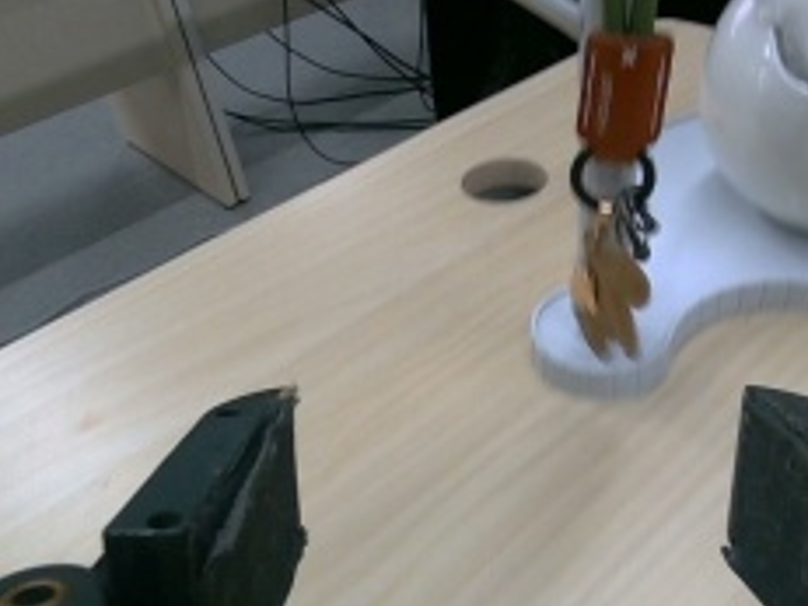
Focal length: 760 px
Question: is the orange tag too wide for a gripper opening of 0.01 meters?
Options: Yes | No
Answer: Yes

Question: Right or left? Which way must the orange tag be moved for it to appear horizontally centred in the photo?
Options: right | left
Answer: left

